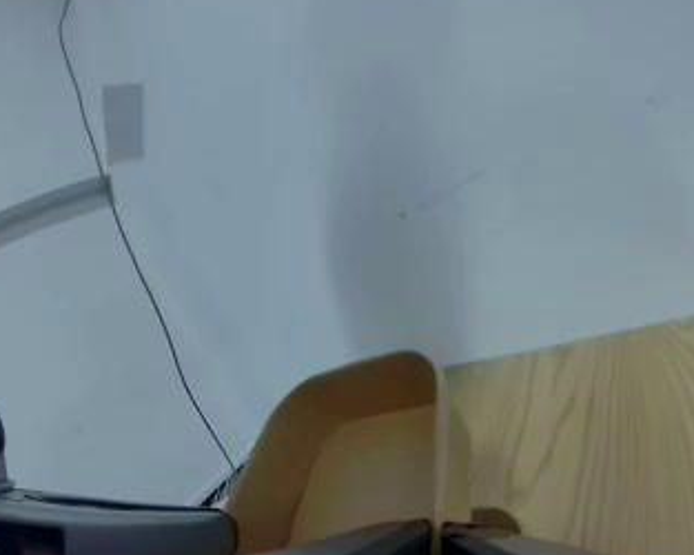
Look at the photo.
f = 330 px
Say how much deeper the surface at x=242, y=236 sits than the container at x=344, y=449. Say it as you would aloud. -> Twenty-one inches
Say how much deeper the surface at x=298, y=176 sits than the surface at x=371, y=469. Say it as you would aloud. -> Sixteen inches
Say how much deeper the surface at x=621, y=105 sits than the surface at x=340, y=489. Say it as you would aloud. -> Four inches
Say how much deeper the surface at x=347, y=145 sits than the surface at x=573, y=187. Say it as you would aloud. -> Seven inches
How far is the surface at x=347, y=145 to the container at x=344, y=449? Say it as you would aloud. -> Seventeen inches
How far is it from the surface at x=242, y=236 over to the surface at x=621, y=105? Say it as you would aloud. -> Twenty-six inches
